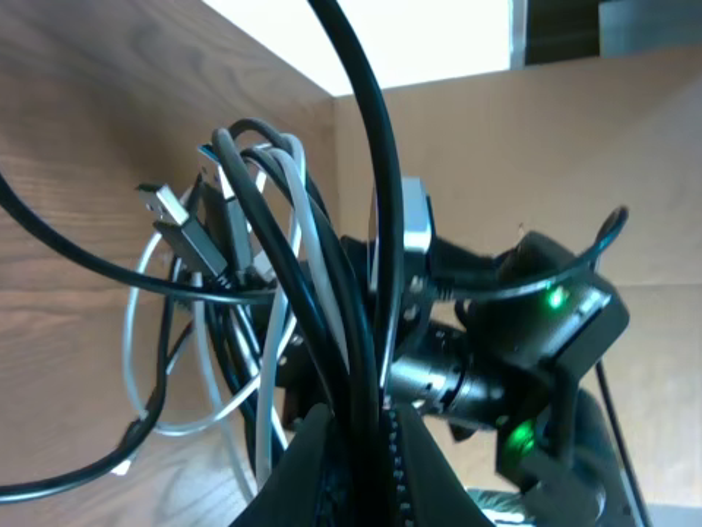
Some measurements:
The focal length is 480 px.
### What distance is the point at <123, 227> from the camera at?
0.452 m

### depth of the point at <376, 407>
0.091 m

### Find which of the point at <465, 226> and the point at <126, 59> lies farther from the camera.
the point at <465, 226>

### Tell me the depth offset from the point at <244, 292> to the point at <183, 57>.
0.303 m

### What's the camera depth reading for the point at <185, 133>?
0.541 m

